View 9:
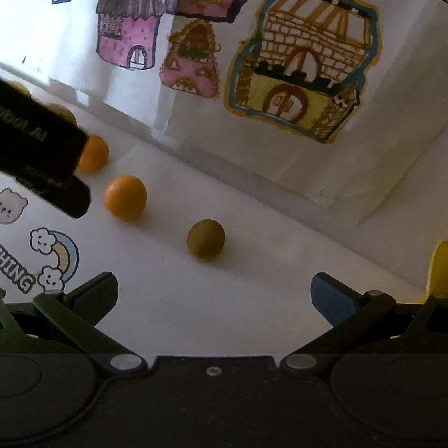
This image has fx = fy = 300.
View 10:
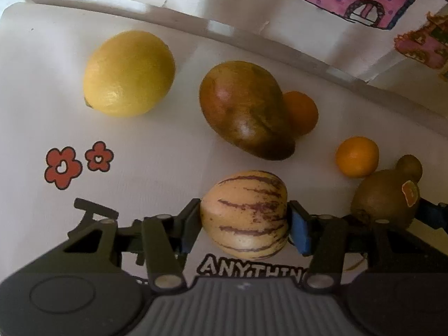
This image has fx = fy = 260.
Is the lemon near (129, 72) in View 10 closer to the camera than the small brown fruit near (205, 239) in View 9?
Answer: yep
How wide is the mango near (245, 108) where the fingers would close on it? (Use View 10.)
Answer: approx. 4.9cm
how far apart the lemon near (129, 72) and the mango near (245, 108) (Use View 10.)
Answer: approx. 7.2cm
